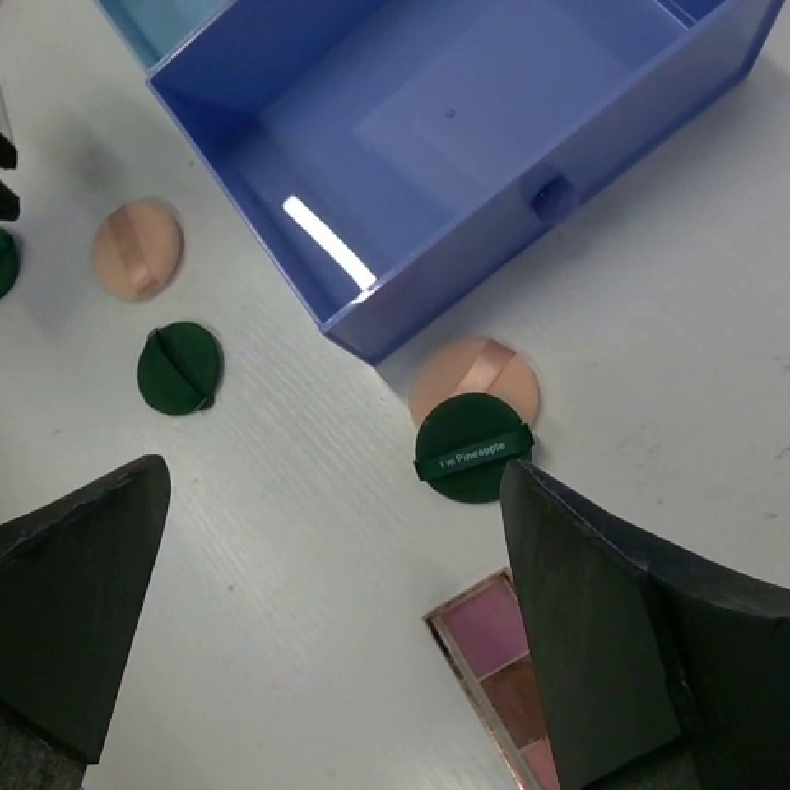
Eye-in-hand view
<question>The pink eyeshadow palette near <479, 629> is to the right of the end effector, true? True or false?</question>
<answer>true</answer>
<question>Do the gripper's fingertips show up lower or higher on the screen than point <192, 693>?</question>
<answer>higher</answer>
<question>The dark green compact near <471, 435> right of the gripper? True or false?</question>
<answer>true</answer>
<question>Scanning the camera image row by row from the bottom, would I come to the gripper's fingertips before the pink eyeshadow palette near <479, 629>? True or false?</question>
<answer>false</answer>
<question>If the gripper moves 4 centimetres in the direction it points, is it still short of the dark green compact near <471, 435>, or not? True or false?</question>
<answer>true</answer>
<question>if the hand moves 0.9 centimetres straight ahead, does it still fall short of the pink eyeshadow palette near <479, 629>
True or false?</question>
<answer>true</answer>
